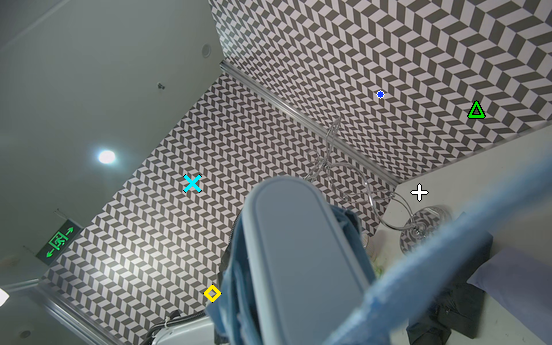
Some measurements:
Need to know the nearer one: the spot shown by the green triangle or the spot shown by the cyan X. spot shown by the green triangle
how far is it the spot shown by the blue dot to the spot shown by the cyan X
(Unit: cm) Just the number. 70.4
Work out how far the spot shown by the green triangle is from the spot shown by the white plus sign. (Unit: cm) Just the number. 24.7
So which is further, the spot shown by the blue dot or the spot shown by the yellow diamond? spot shown by the yellow diamond
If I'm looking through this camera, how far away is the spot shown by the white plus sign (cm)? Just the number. 59.8
